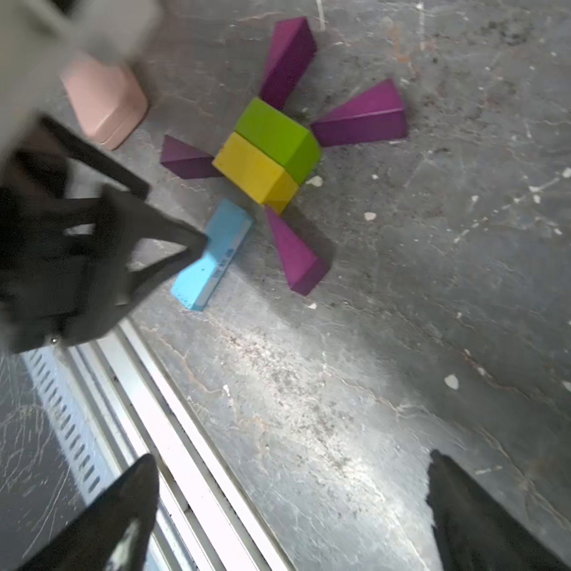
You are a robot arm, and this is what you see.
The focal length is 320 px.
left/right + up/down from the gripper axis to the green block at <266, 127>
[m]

Left: 0.026 meters, up: 0.080 meters.

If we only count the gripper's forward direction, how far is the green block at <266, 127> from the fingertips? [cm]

Approx. 19.6 centimeters.

